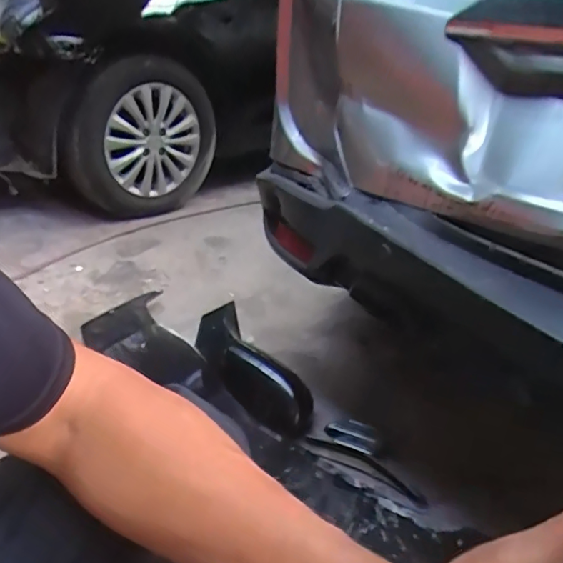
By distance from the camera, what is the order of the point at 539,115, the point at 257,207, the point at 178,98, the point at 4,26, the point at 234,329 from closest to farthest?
the point at 539,115 → the point at 234,329 → the point at 4,26 → the point at 178,98 → the point at 257,207

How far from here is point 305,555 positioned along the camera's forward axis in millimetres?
281

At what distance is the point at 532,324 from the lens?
549 millimetres

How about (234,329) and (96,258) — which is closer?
(234,329)

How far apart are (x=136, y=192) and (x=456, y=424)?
4.423 ft

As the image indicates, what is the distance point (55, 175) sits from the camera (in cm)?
170.3

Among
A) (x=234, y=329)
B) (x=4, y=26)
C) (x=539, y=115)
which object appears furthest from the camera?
(x=4, y=26)

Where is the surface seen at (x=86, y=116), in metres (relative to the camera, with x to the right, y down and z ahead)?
(-0.635, -0.535, 1.692)

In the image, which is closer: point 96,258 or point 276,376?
point 276,376

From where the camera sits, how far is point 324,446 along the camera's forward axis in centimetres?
97.4

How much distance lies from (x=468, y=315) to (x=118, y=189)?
146.9 cm

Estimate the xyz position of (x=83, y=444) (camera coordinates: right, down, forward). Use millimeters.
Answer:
(-126, 104, 332)

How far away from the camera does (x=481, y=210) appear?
26.65 inches

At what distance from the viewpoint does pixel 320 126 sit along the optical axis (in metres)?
0.93

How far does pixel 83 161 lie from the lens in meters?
1.75

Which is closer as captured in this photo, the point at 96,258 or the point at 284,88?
the point at 284,88

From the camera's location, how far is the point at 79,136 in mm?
1712

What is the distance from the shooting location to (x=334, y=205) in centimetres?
78.9

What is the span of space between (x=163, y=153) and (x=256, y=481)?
1.70 m

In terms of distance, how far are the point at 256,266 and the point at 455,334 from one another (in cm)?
110.5

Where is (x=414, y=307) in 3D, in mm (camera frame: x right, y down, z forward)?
(169, 33, 662)

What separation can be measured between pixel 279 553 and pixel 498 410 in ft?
2.44

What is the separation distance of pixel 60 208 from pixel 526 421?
1.56 metres
